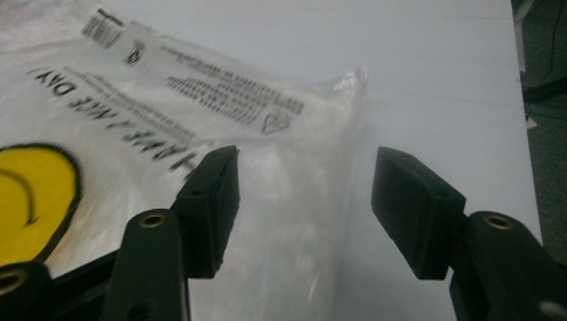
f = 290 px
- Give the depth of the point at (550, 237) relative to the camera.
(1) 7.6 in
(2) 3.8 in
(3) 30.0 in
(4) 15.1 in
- 3
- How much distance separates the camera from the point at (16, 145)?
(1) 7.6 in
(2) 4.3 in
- 1
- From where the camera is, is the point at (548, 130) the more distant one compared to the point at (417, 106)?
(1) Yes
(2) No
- 1
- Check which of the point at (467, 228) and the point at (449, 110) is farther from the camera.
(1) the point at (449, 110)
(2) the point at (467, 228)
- 1
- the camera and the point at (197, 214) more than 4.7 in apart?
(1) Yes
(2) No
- 2
